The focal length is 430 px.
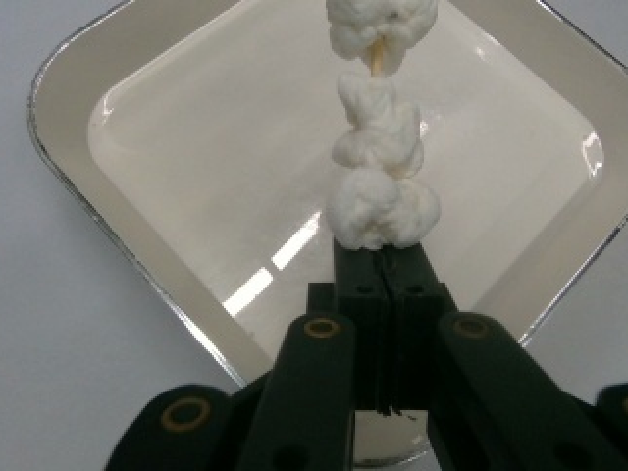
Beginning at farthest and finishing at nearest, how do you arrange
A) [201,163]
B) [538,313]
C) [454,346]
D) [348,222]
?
[201,163], [538,313], [348,222], [454,346]

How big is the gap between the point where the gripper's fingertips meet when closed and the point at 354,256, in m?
0.020

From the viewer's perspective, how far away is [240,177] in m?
0.135

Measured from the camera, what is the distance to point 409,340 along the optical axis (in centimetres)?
7.9

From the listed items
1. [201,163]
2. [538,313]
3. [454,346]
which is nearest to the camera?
[454,346]

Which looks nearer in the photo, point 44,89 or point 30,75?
point 44,89

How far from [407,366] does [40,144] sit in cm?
10.9

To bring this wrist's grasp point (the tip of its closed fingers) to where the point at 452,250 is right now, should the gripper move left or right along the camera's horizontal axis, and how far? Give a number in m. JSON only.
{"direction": "right", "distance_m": 0.030}

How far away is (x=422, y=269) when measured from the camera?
3.41 inches

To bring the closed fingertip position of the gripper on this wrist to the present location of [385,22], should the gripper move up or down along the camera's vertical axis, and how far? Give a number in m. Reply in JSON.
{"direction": "up", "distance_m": 0.053}

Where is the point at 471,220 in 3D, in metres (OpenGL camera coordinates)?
(0.050, 0.005, -0.134)

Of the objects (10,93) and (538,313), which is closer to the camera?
(538,313)

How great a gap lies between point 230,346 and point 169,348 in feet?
0.071

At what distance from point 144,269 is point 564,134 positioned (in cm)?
14.1

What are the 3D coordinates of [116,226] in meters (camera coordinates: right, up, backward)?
(-0.052, 0.002, -0.114)

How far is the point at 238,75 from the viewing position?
14.6cm

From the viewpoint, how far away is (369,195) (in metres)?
0.090

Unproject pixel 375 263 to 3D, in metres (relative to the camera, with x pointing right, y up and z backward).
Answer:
(0.014, -0.006, -0.093)

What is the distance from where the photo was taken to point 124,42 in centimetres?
13.6

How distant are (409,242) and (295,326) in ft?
0.119

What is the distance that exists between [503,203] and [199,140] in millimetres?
100

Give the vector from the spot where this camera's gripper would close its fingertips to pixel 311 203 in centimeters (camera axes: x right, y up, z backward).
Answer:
(-1.4, 1.8, -2.0)

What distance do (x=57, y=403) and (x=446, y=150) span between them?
137 mm

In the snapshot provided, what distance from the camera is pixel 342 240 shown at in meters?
0.096

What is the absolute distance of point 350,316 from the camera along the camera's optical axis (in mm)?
80

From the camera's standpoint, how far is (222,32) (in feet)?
0.492
